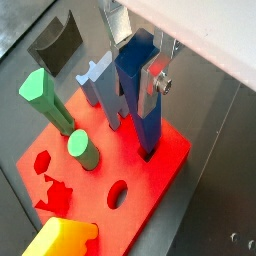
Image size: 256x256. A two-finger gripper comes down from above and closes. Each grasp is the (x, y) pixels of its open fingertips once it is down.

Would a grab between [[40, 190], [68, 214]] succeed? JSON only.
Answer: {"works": true}

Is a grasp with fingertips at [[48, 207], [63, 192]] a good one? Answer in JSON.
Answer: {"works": false, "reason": "too_narrow"}

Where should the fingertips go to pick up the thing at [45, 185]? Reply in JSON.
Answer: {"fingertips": [[33, 215], [76, 180]]}

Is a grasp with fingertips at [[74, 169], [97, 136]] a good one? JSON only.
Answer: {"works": true}

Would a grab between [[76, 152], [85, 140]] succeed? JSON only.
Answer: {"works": false, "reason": "too_narrow"}

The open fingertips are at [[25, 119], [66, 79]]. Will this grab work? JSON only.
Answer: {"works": true}

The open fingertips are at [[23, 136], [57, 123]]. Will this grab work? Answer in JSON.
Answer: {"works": false, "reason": "slips"}

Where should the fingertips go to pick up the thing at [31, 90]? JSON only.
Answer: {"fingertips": [[31, 119], [62, 81]]}

